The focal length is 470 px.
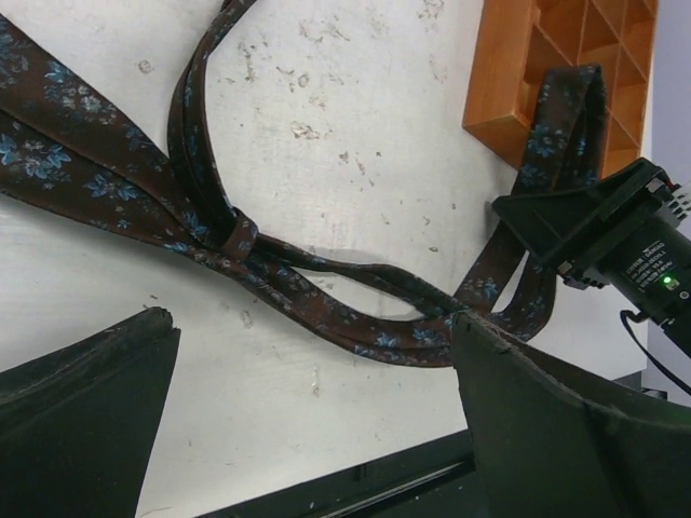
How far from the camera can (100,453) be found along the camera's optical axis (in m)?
0.098

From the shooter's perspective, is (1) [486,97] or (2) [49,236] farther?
(1) [486,97]

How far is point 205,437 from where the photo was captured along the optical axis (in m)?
0.255

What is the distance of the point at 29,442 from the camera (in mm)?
75

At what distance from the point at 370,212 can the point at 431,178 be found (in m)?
0.074

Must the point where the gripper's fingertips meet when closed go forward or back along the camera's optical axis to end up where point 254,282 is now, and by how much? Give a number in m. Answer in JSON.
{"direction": "forward", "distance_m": 0.105}

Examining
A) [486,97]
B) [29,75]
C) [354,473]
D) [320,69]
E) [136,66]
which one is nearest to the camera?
[29,75]

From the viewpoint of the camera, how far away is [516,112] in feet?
1.215

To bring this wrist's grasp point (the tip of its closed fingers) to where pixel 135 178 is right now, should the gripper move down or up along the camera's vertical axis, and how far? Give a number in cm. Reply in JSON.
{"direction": "up", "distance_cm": 5.7}

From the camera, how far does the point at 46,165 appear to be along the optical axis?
0.196 m

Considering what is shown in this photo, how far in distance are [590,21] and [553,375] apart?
513mm

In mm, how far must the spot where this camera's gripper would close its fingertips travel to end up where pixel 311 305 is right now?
141

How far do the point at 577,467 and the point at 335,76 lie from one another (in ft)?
0.949

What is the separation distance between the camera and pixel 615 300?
2.052 ft

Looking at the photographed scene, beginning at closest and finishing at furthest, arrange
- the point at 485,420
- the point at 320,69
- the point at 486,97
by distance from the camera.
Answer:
the point at 485,420, the point at 320,69, the point at 486,97

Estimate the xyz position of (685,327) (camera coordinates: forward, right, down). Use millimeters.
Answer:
(311, 222, 45)

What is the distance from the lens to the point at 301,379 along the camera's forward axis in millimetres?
298

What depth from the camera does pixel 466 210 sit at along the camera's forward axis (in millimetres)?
411

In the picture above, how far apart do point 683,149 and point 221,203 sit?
772mm

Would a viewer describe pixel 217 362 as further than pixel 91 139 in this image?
Yes

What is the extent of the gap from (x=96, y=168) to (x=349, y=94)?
17.7 cm

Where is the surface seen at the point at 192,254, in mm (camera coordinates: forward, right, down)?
(229, -76, -2)

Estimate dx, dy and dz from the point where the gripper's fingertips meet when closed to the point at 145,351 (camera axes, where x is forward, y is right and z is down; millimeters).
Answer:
(-28, -42, 6)

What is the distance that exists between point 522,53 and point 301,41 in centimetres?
18.9

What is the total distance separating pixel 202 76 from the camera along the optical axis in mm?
232

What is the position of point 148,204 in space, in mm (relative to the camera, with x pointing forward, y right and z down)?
(223, -96, -26)
